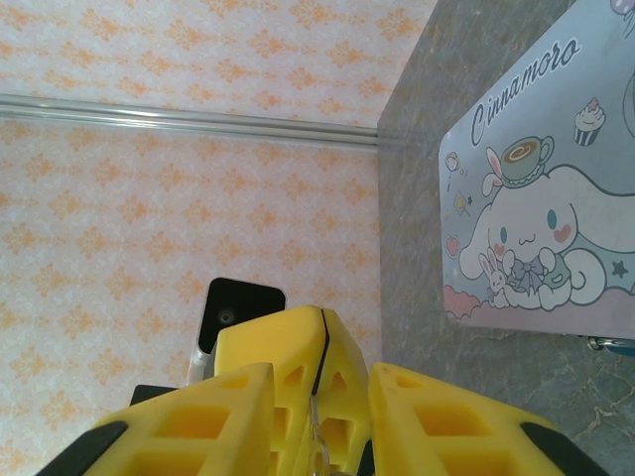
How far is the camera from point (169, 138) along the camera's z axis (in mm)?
782

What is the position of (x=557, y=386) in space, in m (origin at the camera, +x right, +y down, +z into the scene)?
(0.154, 0.099, 0.252)

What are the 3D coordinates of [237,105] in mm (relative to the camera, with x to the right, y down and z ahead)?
(-164, -253, 758)

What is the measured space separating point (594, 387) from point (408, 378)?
8.16 inches

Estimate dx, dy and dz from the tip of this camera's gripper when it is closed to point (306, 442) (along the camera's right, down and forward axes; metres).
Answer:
(-0.004, 0.020, 0.009)

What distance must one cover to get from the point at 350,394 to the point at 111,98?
0.817 meters

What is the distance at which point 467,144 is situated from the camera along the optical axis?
234 millimetres

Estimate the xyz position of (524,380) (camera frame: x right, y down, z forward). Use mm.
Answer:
(150, 108, 285)

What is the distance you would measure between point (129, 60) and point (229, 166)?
0.813 ft

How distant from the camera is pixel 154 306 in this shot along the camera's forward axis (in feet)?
2.270

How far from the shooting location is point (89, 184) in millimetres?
736

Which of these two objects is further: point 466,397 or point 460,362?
point 460,362

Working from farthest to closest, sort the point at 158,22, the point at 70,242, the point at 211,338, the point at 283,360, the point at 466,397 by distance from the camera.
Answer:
1. the point at 70,242
2. the point at 158,22
3. the point at 211,338
4. the point at 283,360
5. the point at 466,397

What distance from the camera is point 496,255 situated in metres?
0.200

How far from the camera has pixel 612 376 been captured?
0.212m

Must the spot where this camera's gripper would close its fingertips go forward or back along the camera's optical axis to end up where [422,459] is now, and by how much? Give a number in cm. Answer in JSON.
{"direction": "back", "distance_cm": 3.8}

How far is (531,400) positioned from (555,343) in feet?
0.166

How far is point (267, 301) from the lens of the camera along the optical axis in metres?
0.201

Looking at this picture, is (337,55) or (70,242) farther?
(70,242)

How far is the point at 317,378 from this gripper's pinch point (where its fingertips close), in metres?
0.010

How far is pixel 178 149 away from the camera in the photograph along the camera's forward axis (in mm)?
779

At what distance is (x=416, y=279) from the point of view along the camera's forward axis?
20.18 inches

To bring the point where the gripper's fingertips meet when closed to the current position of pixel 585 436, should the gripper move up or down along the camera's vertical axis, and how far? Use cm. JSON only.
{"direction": "down", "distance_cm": 8.4}

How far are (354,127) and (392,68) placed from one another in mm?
185

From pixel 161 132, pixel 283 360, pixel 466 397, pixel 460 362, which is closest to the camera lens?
pixel 466 397

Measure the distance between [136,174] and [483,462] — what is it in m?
0.809

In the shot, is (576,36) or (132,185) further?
(132,185)
